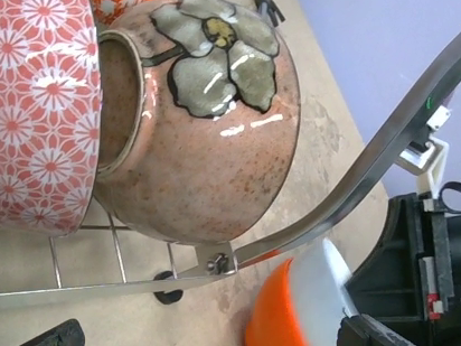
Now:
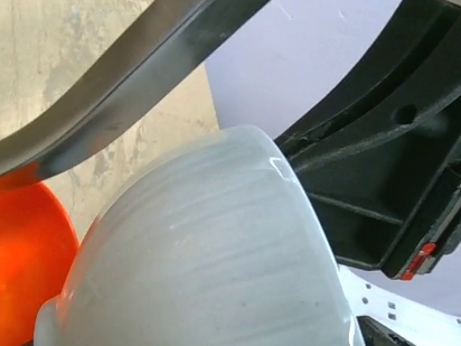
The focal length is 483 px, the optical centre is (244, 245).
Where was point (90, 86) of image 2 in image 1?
[346, 182]
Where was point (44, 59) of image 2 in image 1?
hidden
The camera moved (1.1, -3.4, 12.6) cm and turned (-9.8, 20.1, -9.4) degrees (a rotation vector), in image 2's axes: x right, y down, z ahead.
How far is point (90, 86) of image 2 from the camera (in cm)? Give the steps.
Same point in image 1: (346, 182)
Lens distortion: small
Corrected for the turn = (346, 182) rotated by (9.8, -20.1, 9.4) degrees = (192, 100)
Disparity in x = 192 - 90 = 102 px
Pixels from centre = 192 - 244 = -52 px
Depth = (focal length * move right - pixels from centre * move ahead) / disparity = (483 * 1.1 - (-52) * 12.6) / 102 = (531.3 - (-655.2)) / 102 = 1186.5 / 102 = 11.6 cm
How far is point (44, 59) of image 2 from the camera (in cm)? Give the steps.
Same point in image 1: hidden, so can't triangulate
Depth ≈ 32.8 cm
